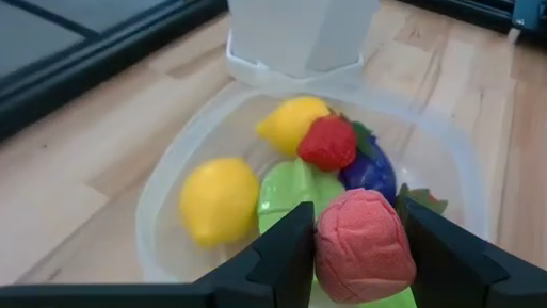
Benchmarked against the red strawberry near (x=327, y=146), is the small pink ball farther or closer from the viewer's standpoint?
closer
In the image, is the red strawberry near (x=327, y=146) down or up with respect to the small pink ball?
up
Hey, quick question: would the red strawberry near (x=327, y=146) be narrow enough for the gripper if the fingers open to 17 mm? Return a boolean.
false
